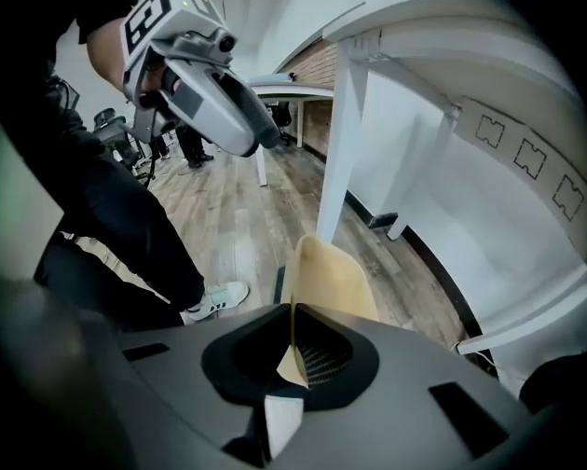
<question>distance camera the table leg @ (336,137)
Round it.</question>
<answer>approximately 28 centimeters</answer>
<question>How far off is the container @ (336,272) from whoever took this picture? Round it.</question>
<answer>approximately 18 centimeters</answer>
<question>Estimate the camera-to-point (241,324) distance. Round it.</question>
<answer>approximately 7 centimeters</answer>
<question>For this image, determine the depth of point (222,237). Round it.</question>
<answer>approximately 76 centimeters</answer>
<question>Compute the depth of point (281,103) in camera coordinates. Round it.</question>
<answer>approximately 170 centimeters</answer>
